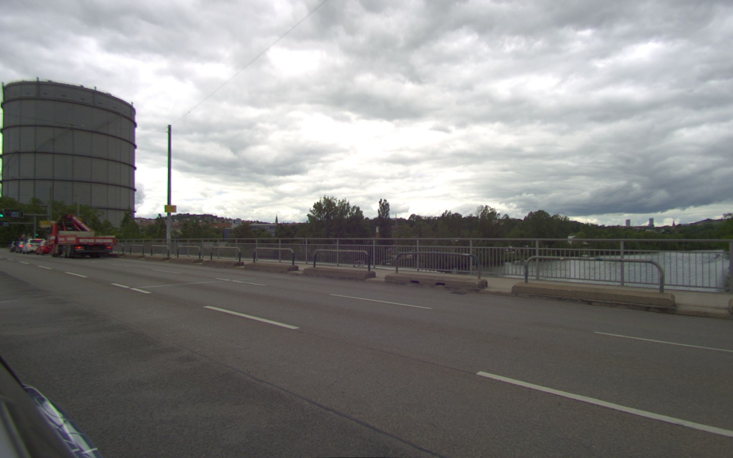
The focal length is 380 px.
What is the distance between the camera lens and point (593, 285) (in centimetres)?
909

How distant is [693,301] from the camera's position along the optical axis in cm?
806

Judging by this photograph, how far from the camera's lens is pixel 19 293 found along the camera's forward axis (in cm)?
972

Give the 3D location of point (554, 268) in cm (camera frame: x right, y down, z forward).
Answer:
(607, 124, 1195)

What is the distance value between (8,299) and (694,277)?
16.9 m

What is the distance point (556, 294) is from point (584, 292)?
592 millimetres

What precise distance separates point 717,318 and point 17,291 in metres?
16.1

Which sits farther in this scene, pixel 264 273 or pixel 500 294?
pixel 264 273

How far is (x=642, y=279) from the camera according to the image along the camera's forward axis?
10465mm

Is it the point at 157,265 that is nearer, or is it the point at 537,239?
the point at 537,239

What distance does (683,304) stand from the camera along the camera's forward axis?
25.5 feet

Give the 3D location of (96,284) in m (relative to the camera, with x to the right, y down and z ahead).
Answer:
(-7.89, 1.64, 11.34)

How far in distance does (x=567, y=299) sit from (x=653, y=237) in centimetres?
366

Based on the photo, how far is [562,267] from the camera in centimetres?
1180

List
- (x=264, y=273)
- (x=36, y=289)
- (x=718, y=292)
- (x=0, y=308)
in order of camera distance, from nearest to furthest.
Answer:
(x=0, y=308) < (x=718, y=292) < (x=36, y=289) < (x=264, y=273)

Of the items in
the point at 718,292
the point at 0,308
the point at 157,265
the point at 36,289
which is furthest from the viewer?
the point at 157,265

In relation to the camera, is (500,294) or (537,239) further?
(537,239)

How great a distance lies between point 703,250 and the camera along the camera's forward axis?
9763 mm

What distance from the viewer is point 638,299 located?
814 centimetres

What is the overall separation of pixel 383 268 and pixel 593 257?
385 inches

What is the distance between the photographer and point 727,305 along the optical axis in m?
7.54

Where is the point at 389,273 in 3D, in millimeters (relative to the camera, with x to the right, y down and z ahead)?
(1096, 1676, 14512)

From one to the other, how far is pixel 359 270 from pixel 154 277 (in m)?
7.64
